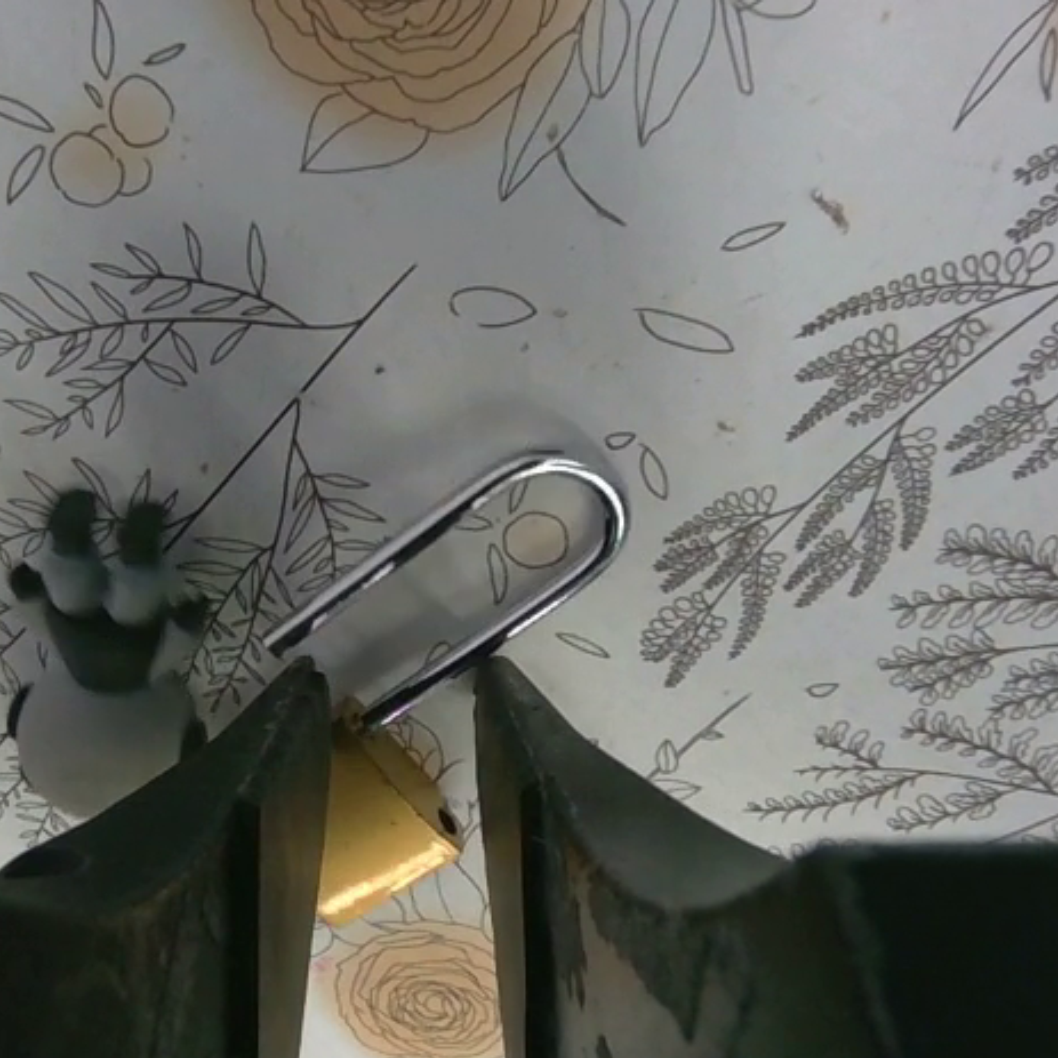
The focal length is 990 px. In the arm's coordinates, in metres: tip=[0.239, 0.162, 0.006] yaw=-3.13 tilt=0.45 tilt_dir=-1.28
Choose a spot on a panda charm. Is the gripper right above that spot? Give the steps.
Panda charm: at (106, 725)
Going straight down, the gripper lands at: (406, 671)
Gap right in the picture ~ -0.042 m
Gap up in the picture ~ -0.004 m
Picture right, in the arm's axes = (cos(yaw), sin(yaw)) = (cos(-3.13), sin(-3.13)) = (-1.000, -0.012)
Picture up, in the arm's axes = (-sin(yaw), cos(yaw)) = (0.012, -1.000)
Move = gap right * picture right + gap up * picture up = -0.042 * (-1.000, -0.012) + (-0.004) * (0.012, -1.000) = (0.042, 0.005) m
Goal = tip + move = (0.239, 0.162) + (0.042, 0.005) = (0.281, 0.167) m
Distance to move = sqrt(0.042**2 + 0.005**2) = 0.042 m
Lined up (within 0.02 m)? 0.042 >= 0.02, so no
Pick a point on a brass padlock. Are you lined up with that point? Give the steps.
Brass padlock: at (389, 821)
Going straight down, the gripper lands at: (406, 671)
Gap right in the picture ~ -0.001 m
Gap up in the picture ~ -0.020 m
Picture right, in the arm's axes = (cos(yaw), sin(yaw)) = (cos(-3.13), sin(-3.13)) = (-1.000, -0.012)
Picture up, in the arm's axes = (-sin(yaw), cos(yaw)) = (0.012, -1.000)
Move = gap right * picture right + gap up * picture up = -0.001 * (-1.000, -0.012) + (-0.020) * (0.012, -1.000) = (0.001, 0.020) m
Goal = tip + move = (0.239, 0.162) + (0.001, 0.020) = (0.240, 0.182) m
Distance to move = sqrt(0.001**2 + 0.020**2) = 0.02002 m
Lined up (within 0.02 m)? 0.02002 >= 0.02, so no
